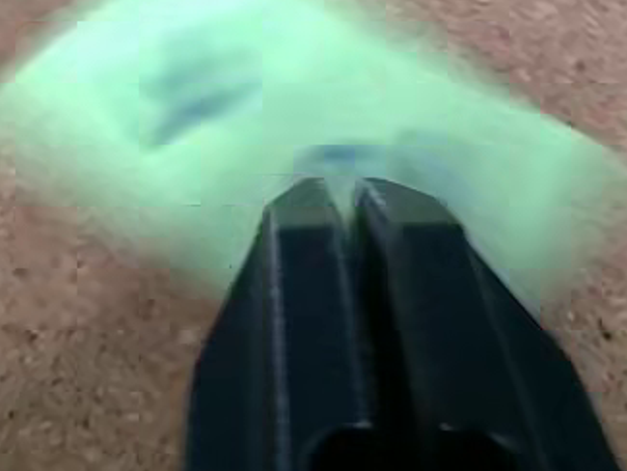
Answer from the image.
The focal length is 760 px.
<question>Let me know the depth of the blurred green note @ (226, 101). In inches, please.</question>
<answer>4.9 in</answer>
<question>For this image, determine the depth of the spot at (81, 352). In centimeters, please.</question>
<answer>10.0 cm</answer>
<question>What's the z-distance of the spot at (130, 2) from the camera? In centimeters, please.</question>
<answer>14.5 cm</answer>
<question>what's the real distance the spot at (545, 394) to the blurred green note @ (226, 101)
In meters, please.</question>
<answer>0.077 m</answer>
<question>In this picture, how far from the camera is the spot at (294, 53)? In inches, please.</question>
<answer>5.3 in</answer>
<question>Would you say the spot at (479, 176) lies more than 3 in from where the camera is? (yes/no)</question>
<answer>yes</answer>
